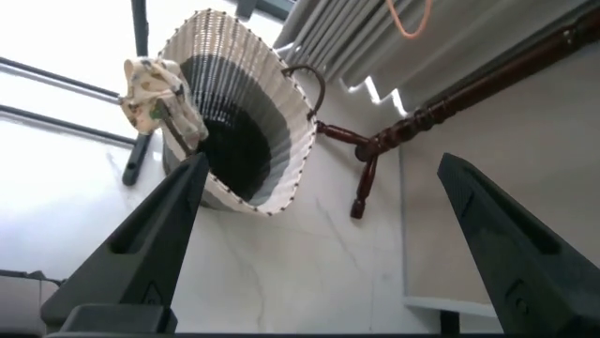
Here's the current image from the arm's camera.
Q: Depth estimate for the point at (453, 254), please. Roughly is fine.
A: 116 centimetres.
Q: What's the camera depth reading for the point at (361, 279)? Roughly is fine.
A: 123 centimetres.
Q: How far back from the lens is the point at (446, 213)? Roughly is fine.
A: 122 centimetres.
